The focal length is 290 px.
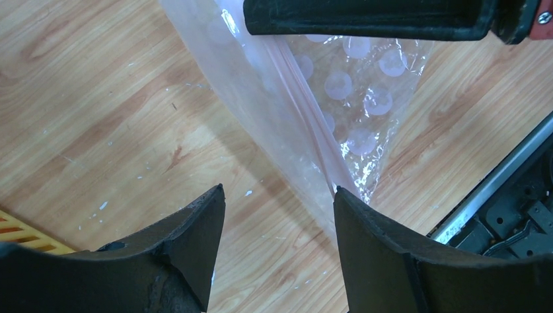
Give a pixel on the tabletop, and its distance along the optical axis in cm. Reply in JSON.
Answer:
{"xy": [95, 97], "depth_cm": 25.8}

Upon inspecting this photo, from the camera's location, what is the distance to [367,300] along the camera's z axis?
3.64 inches

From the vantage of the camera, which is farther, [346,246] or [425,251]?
[346,246]

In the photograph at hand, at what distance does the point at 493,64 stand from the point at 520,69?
0.030 metres

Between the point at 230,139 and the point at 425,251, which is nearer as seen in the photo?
the point at 425,251

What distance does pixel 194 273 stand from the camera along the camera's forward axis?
3.77 inches

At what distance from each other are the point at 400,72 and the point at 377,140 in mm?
72

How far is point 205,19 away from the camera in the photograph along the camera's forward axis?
0.399ft

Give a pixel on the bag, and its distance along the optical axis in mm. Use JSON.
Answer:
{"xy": [340, 84], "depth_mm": 268}

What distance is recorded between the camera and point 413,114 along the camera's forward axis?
27.1 centimetres

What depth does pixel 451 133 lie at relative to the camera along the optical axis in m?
0.271

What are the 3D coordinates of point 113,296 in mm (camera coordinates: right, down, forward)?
(-31, 27, 54)

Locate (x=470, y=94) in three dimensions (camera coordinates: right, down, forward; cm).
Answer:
(19.2, -6.1, 27.7)

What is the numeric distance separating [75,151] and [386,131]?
0.282m

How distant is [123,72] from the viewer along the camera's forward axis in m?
0.262

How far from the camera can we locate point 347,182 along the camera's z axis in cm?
16.2

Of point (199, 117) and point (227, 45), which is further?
point (199, 117)

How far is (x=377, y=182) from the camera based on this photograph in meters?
0.262

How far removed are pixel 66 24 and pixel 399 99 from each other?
0.318 metres
